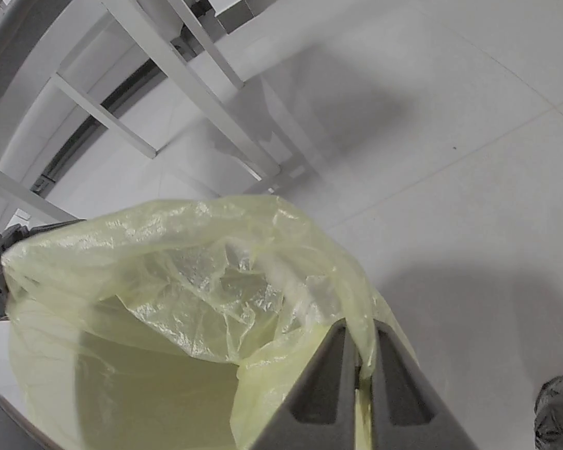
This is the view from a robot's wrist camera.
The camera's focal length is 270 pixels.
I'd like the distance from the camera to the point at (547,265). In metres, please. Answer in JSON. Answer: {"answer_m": 0.208}
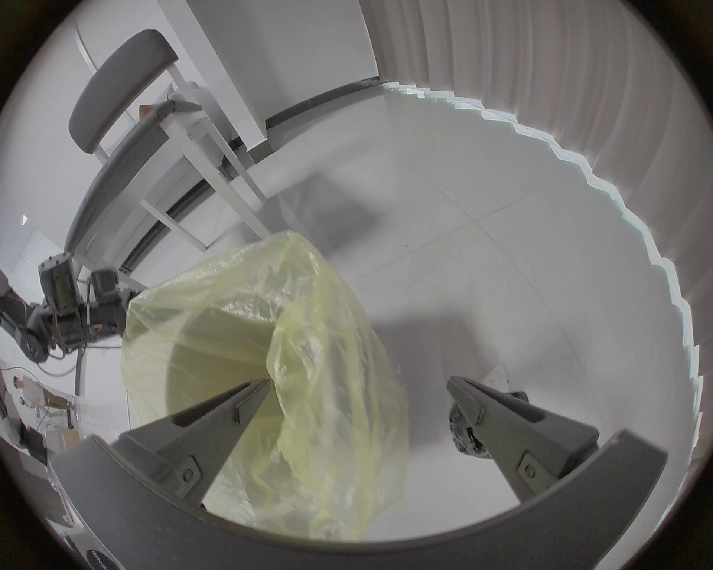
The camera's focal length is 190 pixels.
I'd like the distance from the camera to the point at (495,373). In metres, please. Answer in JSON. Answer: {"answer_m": 0.279}
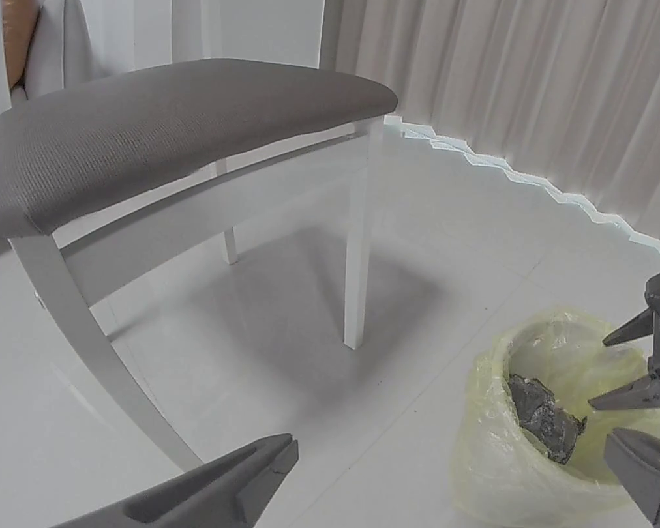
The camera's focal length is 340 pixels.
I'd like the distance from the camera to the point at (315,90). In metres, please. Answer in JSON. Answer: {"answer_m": 0.311}
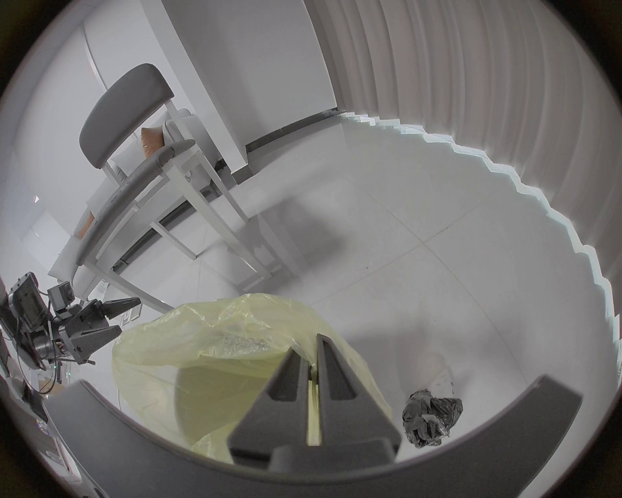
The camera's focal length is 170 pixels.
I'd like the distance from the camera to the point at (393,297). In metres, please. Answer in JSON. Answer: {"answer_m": 0.385}
